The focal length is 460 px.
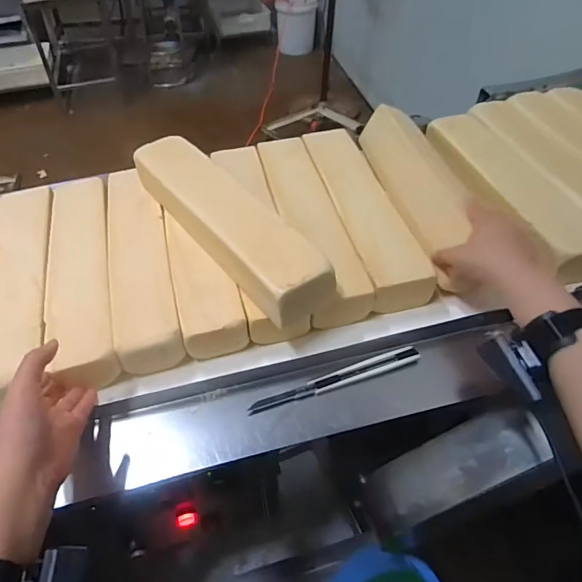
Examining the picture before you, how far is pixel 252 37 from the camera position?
260.1 centimetres

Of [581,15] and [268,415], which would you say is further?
[581,15]

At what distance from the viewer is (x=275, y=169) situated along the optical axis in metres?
0.68

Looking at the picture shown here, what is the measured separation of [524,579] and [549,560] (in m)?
0.05

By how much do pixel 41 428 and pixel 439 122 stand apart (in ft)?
2.26

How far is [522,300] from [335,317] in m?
0.19

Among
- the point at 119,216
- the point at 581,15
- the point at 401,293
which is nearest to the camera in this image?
the point at 401,293

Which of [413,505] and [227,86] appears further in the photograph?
[227,86]

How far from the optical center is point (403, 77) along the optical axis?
6.476ft

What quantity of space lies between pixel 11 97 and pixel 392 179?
8.095 feet

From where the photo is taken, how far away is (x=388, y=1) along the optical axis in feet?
5.98

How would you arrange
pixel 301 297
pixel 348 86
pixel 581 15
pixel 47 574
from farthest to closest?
1. pixel 348 86
2. pixel 581 15
3. pixel 301 297
4. pixel 47 574

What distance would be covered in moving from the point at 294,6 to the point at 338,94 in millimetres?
614

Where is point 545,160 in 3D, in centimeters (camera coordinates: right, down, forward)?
(36.6, -19.2, 68.5)

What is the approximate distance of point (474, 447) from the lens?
1.846ft

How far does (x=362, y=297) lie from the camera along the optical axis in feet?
1.74

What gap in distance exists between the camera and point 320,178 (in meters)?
0.66

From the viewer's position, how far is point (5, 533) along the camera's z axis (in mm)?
302

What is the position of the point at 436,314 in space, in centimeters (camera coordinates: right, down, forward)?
(17.2, 2.6, 56.4)

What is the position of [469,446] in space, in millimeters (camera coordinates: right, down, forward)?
(209, 182, 568)

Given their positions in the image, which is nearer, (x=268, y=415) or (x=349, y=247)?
(x=268, y=415)

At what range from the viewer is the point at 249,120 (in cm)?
237.0

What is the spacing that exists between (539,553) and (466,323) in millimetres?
316
